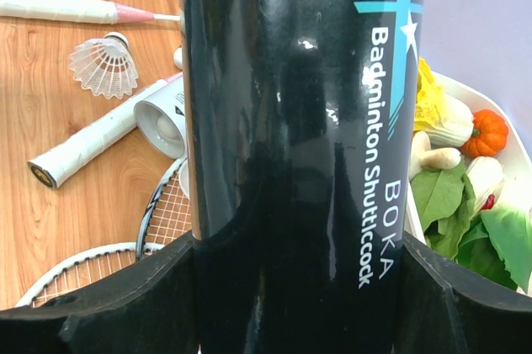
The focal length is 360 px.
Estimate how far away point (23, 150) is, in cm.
32.5
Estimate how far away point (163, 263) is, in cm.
10.3
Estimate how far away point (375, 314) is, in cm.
10.1
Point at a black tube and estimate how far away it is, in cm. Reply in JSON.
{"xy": [301, 57], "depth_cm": 7.7}
